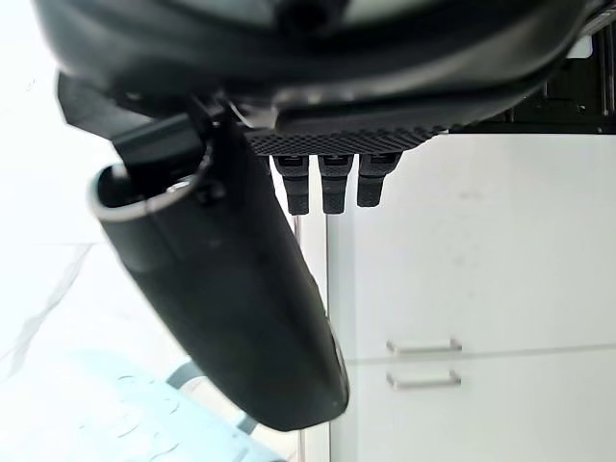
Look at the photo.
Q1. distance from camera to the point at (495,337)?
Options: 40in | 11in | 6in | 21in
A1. 21in

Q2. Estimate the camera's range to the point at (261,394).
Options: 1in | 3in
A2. 3in

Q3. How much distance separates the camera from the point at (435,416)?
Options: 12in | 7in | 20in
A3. 20in

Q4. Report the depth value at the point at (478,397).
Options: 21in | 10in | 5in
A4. 21in

